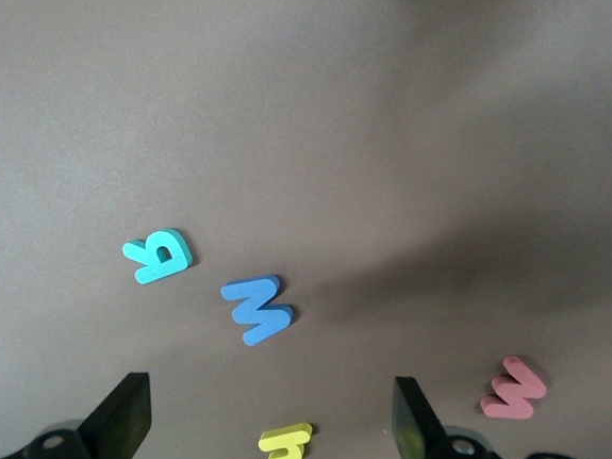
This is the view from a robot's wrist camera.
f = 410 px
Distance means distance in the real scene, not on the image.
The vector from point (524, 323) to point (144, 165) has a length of 0.222 meters.
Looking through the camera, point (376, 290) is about 0.225 meters away.
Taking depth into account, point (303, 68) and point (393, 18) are 0.047 meters apart.
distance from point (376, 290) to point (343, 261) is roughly 0.024 meters
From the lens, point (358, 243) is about 0.221 meters away.
